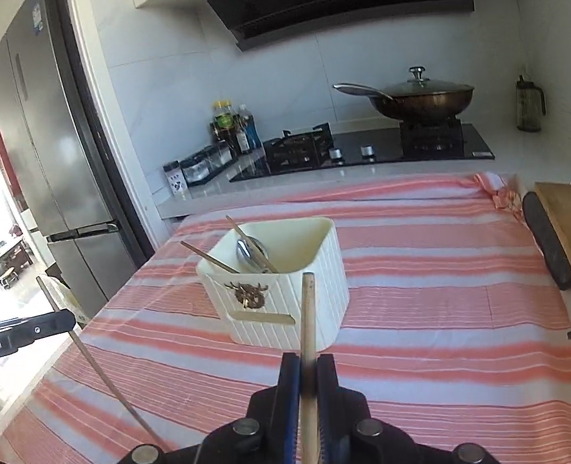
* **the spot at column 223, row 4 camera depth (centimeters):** 95.9
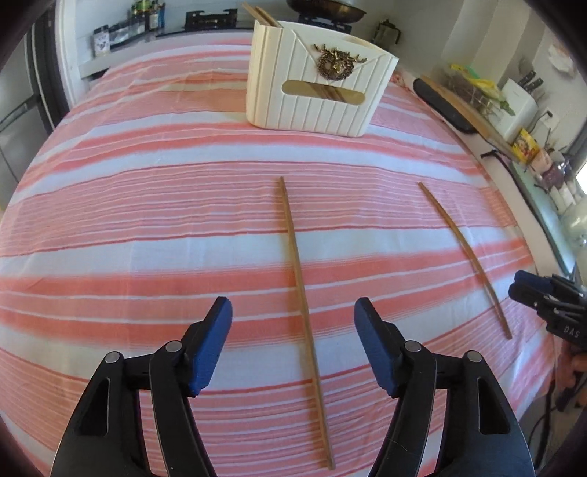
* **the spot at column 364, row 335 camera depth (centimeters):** 9.6
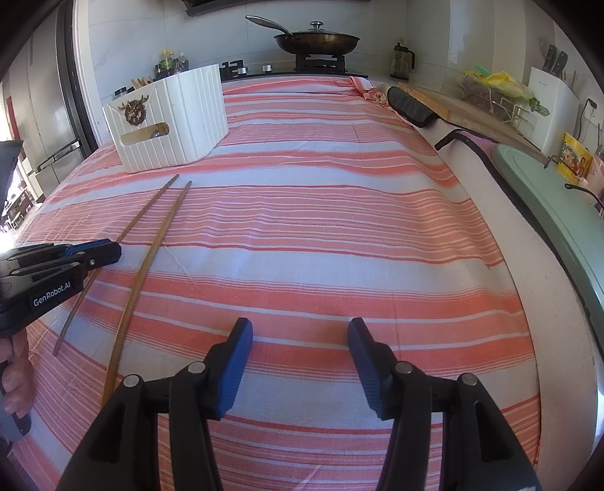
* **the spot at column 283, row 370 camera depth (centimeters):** 10.7
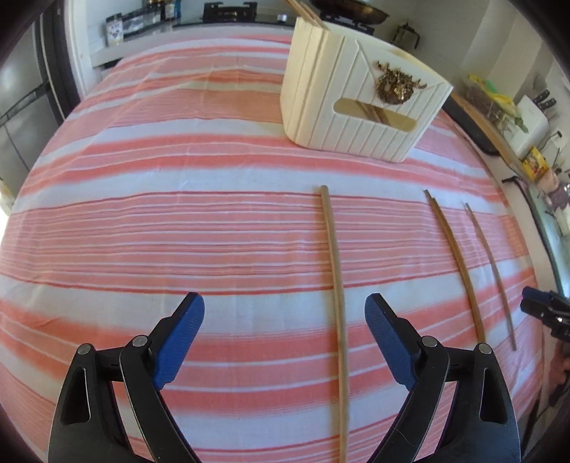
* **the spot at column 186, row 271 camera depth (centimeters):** 13.4
